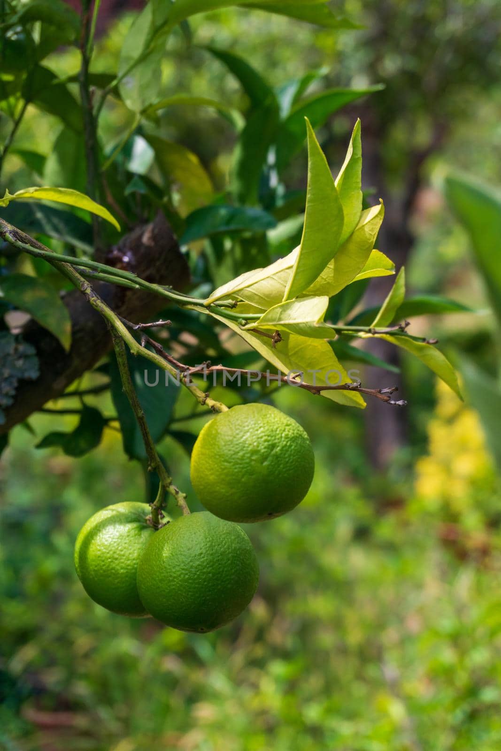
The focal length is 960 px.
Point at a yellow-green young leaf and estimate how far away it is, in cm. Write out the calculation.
Location: (316, 222)
Opposite edges: (303, 291), (309, 122)
Span in the image = √((309 − 303)² + (291 − 122)²) = 169 px
Real span ≈ 8.7 cm
Depth = focal length × real span ÷ span in the image = 960 × 8.7 ÷ 169 = 49.4 cm
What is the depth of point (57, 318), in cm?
64.7
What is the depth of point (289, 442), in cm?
52.2
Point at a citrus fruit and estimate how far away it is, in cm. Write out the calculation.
Location: (252, 464)
Opposite edges: (192, 482), (311, 445)
Span in the image = √((311 − 192)² + (482 − 445)²) = 125 px
Real span ≈ 6.7 cm
Depth = focal length × real span ÷ span in the image = 960 × 6.7 ÷ 125 = 51.5 cm
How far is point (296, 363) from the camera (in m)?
0.529
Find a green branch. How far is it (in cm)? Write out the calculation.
Location: (147, 437)
Opposite edges: (111, 327), (185, 514)
Span in the image = √((185 − 111)² + (514 − 327)²) = 201 px
Real span ≈ 10.9 cm
Depth = focal length × real span ÷ span in the image = 960 × 10.9 ÷ 201 = 52.1 cm
